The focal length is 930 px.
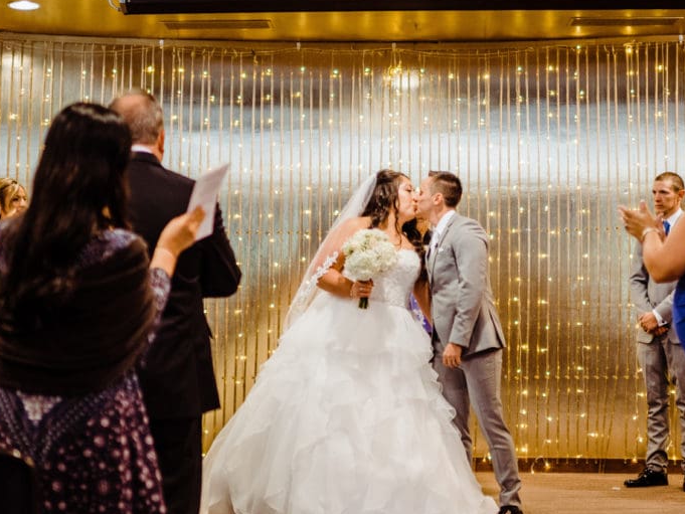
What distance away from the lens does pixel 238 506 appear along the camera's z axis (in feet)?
15.3

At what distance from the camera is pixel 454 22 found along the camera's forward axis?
629 cm

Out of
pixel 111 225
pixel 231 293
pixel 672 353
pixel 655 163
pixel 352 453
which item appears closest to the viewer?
pixel 111 225

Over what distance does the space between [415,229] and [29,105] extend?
3.08m

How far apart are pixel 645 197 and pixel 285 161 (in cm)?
273

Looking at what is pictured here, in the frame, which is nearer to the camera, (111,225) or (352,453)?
(111,225)

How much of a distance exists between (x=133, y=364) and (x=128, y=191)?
440 mm

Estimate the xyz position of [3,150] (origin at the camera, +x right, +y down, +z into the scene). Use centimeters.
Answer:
(-249, -79, 705)

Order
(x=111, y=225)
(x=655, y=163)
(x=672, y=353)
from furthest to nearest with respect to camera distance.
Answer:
(x=655, y=163) → (x=672, y=353) → (x=111, y=225)

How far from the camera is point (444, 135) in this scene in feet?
22.9

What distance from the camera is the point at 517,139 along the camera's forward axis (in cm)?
695

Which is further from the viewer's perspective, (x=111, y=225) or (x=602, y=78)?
(x=602, y=78)

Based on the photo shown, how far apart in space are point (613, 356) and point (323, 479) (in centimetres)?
313

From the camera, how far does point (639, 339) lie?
19.5 ft

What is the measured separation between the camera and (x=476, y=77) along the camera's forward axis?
7013 millimetres

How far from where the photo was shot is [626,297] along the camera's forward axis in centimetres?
676

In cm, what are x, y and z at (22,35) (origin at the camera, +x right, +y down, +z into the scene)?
(-234, -163, 699)

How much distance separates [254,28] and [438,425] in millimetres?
3222

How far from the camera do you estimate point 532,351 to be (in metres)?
6.84

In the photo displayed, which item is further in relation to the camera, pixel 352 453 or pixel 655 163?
pixel 655 163

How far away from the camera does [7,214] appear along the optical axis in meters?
5.29

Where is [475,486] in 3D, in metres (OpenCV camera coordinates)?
(0.68, 1.17, 4.73)

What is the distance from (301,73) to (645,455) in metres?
3.83
